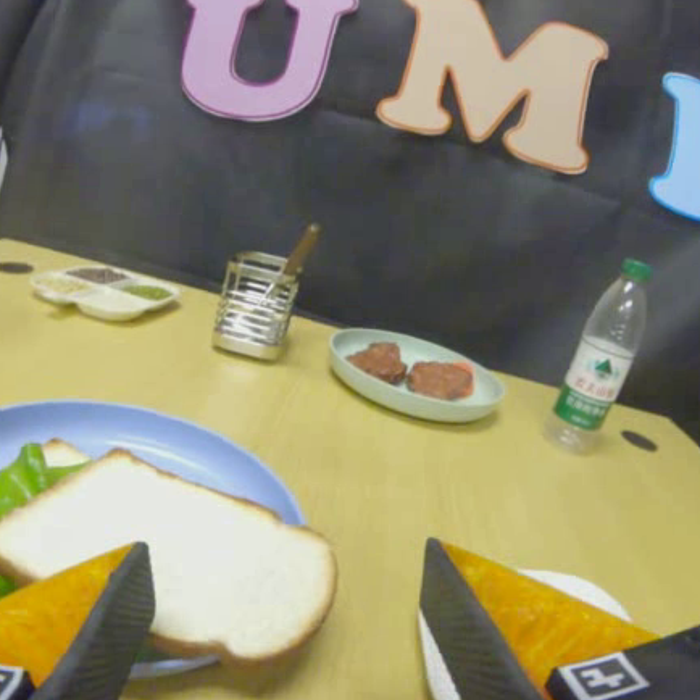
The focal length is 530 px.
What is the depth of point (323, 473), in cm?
40.8
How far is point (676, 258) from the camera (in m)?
0.74
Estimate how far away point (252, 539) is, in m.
0.22
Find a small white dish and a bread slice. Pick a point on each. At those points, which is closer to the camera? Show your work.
Small white dish: at (468, 408), depth ≈ 53.2 cm
Bread slice: at (239, 566), depth ≈ 20.5 cm
Compare the depths: 20.5 < 53.2
Closer to the camera: bread slice
